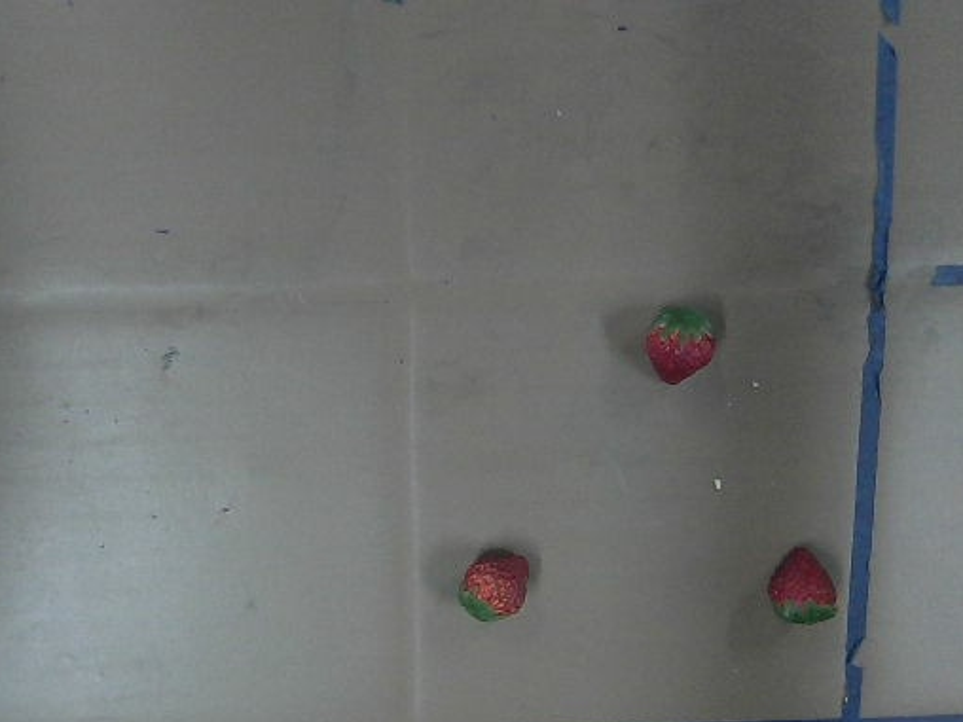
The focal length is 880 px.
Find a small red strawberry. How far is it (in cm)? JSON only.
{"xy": [497, 578], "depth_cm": 41.4}
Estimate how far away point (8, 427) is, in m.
0.43
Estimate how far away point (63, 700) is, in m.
0.45
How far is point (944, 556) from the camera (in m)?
0.44
